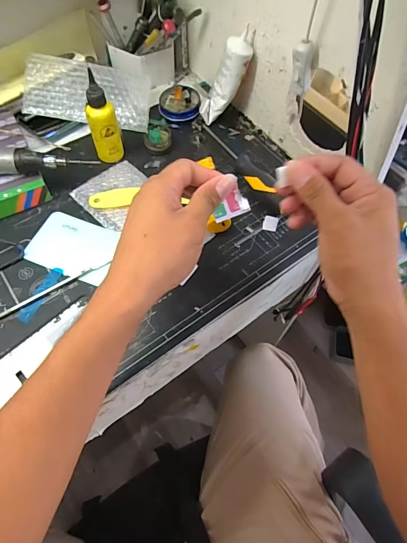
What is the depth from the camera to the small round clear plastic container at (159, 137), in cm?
48.9
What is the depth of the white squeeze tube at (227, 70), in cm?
47.3
